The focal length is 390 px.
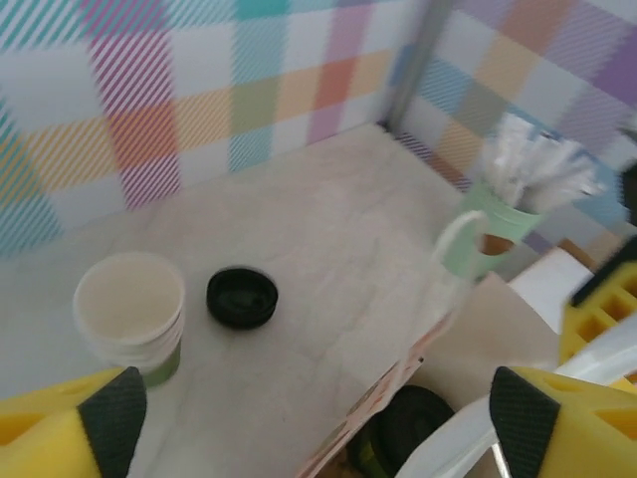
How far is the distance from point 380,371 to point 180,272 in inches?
11.74

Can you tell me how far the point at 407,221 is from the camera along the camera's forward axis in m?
0.688

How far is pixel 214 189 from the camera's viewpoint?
64.5 cm

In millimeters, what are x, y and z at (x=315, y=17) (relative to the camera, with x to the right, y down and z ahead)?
(3, -324, 565)

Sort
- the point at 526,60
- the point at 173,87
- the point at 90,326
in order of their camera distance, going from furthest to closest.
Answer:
the point at 526,60 → the point at 173,87 → the point at 90,326

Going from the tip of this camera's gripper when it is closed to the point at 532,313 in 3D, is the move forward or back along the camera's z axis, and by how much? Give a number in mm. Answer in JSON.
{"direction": "forward", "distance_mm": 164}

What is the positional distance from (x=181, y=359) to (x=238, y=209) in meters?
0.257

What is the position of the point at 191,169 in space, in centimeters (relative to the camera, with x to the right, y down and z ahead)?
(-19.0, -11.0, 61.1)

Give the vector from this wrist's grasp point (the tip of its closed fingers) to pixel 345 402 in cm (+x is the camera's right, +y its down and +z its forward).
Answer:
(3.9, 16.0, 37.5)

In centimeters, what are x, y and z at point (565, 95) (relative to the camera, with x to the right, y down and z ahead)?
(41.6, -23.9, 63.7)

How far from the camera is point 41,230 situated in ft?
1.661

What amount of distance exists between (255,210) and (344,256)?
0.532 feet

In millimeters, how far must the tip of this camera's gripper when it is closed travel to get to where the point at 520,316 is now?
223

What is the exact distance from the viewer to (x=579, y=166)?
1.685 feet

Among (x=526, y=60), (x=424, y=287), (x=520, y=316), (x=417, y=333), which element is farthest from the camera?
(x=526, y=60)

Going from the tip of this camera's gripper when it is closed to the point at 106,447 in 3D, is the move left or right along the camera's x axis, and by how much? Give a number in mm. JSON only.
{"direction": "left", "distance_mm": 43}

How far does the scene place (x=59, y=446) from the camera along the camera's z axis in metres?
0.064

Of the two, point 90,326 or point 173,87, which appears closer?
point 90,326

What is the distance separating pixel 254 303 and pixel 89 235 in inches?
10.10

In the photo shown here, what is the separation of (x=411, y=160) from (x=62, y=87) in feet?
2.018

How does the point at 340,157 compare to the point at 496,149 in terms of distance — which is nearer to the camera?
the point at 496,149

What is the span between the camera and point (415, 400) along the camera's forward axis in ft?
1.162

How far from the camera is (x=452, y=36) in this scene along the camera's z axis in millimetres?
738

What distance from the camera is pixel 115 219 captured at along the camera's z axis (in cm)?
56.8

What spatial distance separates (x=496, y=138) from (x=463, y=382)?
32.0 centimetres

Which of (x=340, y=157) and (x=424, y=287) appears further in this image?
(x=340, y=157)

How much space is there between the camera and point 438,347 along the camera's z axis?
0.335 m
